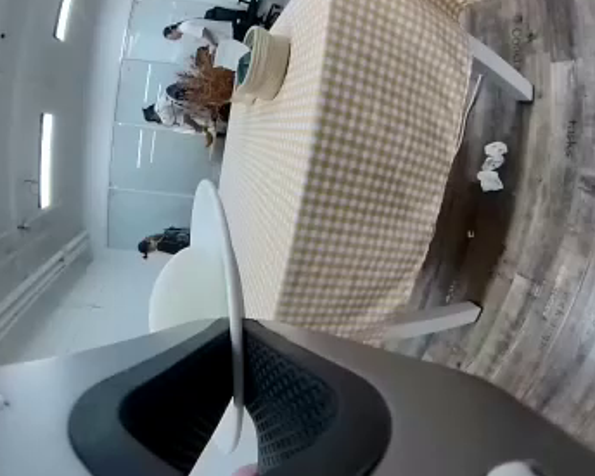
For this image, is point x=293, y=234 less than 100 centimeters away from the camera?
yes
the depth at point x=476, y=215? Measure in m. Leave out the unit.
0.863
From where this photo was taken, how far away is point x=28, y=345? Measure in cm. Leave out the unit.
192.6
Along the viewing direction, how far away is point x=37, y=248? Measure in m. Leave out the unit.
2.842
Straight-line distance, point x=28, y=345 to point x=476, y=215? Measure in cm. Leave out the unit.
390.0
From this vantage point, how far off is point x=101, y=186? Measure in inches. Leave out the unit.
134.3
